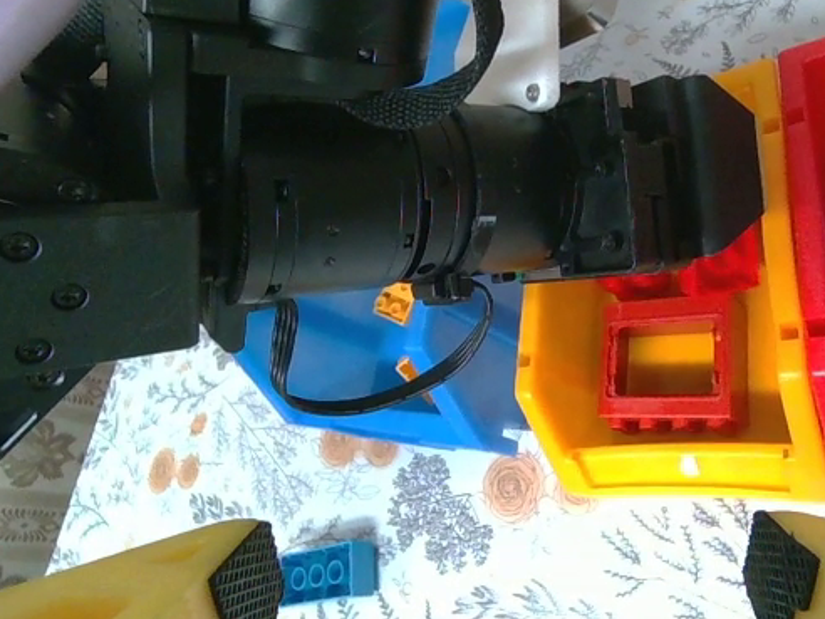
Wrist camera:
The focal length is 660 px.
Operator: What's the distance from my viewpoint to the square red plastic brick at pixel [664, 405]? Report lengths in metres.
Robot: 0.300 metres
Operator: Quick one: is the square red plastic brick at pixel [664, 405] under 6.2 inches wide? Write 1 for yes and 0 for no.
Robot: 1
